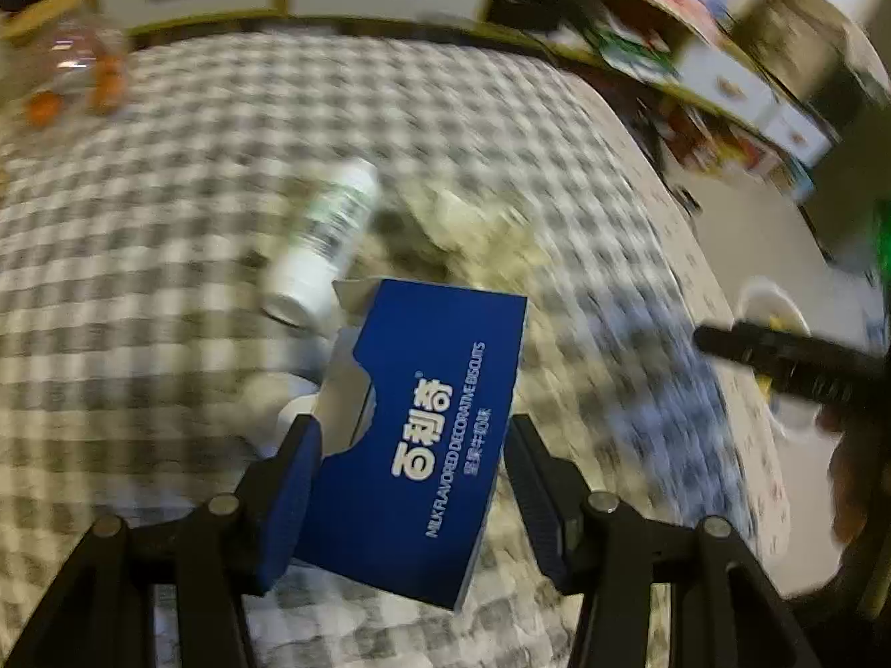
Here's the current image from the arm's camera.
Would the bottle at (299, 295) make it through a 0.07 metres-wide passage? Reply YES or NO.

YES

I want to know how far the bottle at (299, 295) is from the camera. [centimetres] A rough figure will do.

19 centimetres

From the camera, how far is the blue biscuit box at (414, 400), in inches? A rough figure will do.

4 inches

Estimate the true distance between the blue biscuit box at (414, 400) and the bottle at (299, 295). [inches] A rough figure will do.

4 inches

